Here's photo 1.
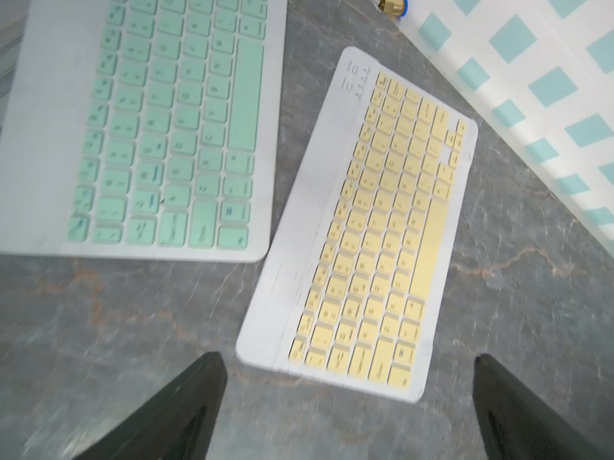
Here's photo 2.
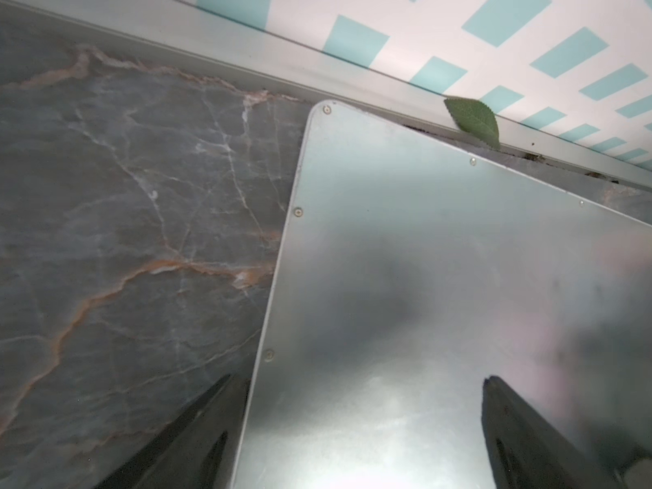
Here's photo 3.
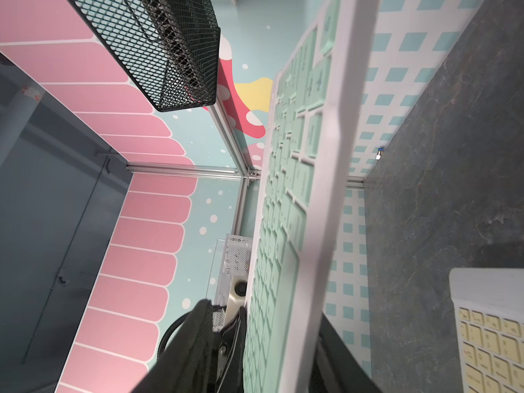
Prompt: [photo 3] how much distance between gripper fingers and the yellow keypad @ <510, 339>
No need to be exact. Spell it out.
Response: twenty-two centimetres

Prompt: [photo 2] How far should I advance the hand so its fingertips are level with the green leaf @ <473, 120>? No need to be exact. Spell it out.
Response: fifteen centimetres

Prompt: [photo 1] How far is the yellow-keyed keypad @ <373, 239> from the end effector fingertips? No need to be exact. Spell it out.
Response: twelve centimetres

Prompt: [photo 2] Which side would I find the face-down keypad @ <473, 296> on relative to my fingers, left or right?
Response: right

